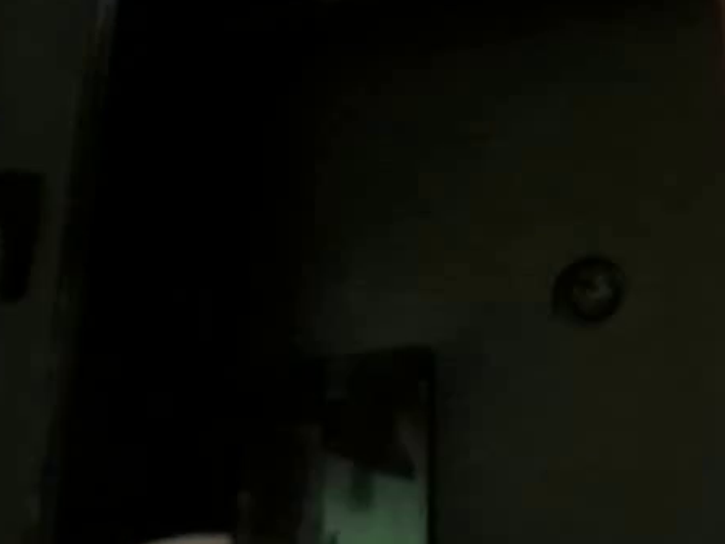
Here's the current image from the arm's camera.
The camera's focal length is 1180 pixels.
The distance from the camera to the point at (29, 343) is 7.1 in.
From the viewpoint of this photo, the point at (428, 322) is 7.9 in away.
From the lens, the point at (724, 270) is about 7.1 in away.
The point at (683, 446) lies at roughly 6.8 in from the camera.
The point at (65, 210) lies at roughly 7.5 in from the camera.
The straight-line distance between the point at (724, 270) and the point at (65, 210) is 4.1 in.
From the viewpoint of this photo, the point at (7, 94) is 8.2 in away.
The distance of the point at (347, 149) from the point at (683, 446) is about 3.4 in.
